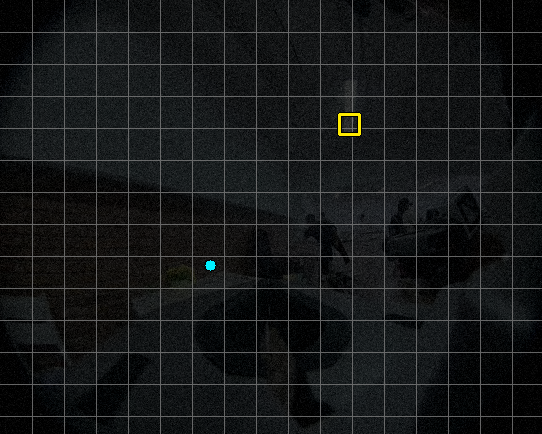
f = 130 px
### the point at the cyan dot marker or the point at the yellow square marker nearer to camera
The point at the cyan dot marker

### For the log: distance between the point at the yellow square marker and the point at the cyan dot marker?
284 centimeters

